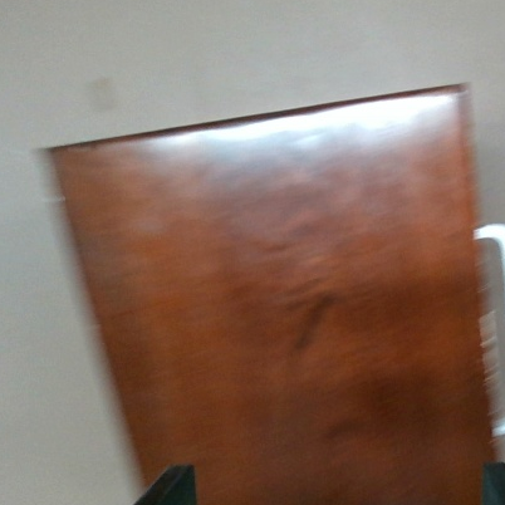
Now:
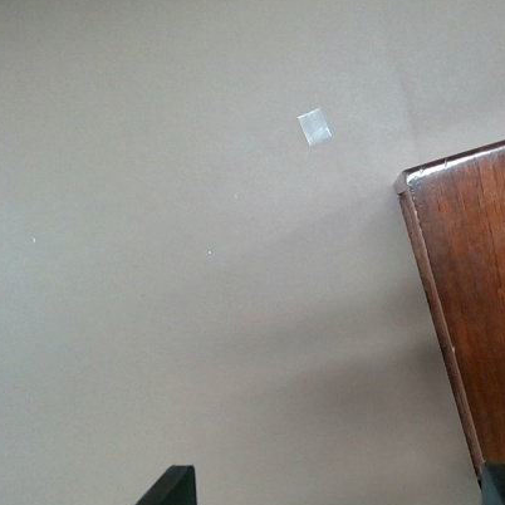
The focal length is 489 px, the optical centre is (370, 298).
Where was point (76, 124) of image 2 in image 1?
out of view
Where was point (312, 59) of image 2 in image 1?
[108, 33]
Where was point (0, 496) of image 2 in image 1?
out of view
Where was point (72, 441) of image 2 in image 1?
out of view
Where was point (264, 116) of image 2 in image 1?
[56, 81]
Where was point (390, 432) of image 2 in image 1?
hidden
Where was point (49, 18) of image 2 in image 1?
out of view
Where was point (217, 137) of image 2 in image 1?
[7, 93]
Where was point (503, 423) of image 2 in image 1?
[137, 404]
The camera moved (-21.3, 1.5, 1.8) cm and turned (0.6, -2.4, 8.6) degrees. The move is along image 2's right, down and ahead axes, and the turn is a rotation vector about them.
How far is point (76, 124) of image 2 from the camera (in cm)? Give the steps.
In image 1: out of view, so can't triangulate
Depth by eye ≈ 47.3 cm
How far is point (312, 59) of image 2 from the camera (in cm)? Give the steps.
In image 1: (108, 33)
Lens distortion: small
Without the rotation = (108, 33) rotated by (-0.6, 2.4, -8.6) degrees = (100, 85)
Shift in x = 100 - 312 = -212 px
Pixels from centre = 100 - 370 = -270 px
Depth = (focal length * move right - pixels from centre * move ahead) / shift = (489 * (-21.3) - (-270) * 1.8) / (-212) = (-10415.7 - (-486)) / (-212) = -9929.7 / (-212) = 46.8 cm
